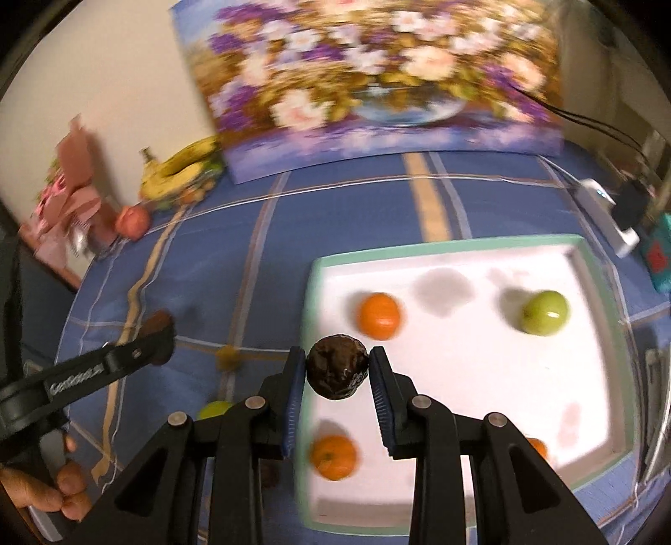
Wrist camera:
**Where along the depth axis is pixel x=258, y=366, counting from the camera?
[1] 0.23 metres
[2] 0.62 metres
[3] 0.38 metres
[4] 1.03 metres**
1

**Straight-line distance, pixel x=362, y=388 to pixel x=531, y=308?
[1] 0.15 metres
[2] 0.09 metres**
1

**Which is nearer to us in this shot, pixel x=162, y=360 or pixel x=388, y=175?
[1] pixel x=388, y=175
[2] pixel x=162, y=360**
2

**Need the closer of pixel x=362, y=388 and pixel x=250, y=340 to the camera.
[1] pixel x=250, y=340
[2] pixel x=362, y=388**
2

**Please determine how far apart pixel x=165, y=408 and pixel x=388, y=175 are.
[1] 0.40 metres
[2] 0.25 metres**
1

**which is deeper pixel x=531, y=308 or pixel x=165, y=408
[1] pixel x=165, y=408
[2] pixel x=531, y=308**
1

